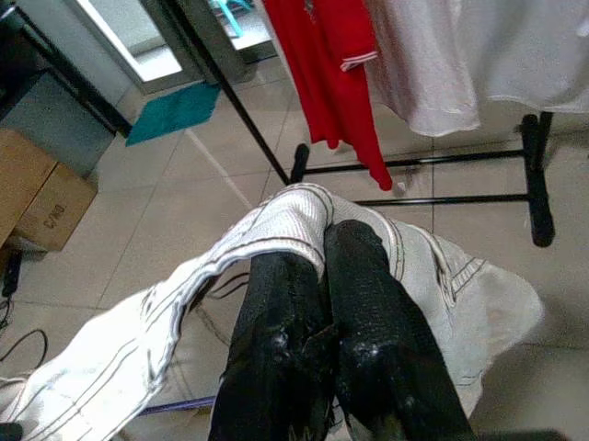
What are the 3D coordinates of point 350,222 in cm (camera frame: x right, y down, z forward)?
(1.2, 0.2, 8.5)

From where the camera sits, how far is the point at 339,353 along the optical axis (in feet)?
0.198

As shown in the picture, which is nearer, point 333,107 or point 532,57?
point 532,57

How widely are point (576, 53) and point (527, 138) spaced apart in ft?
1.533

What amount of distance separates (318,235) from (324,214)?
13mm

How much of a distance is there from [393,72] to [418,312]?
28.19 inches

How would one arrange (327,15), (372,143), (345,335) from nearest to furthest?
(345,335) < (327,15) < (372,143)

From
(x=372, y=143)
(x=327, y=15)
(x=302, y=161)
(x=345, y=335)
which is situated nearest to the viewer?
(x=345, y=335)

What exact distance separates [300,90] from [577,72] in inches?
21.17

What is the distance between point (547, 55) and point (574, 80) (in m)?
0.074

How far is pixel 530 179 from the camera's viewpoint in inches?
35.99

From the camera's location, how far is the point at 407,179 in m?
1.085

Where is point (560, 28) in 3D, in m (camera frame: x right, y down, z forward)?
(0.388, -0.277, 0.541)

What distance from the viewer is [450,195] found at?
99.9 cm

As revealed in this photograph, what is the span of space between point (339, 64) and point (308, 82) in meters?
0.189

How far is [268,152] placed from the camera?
105.4 centimetres

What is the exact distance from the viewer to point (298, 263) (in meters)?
0.072

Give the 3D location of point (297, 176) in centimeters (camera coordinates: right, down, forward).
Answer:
(0.5, -13.1, 123.0)

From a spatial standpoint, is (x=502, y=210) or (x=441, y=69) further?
(x=502, y=210)

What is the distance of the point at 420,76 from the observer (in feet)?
2.166

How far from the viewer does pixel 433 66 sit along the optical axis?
0.629 m

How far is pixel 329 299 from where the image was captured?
7.0cm
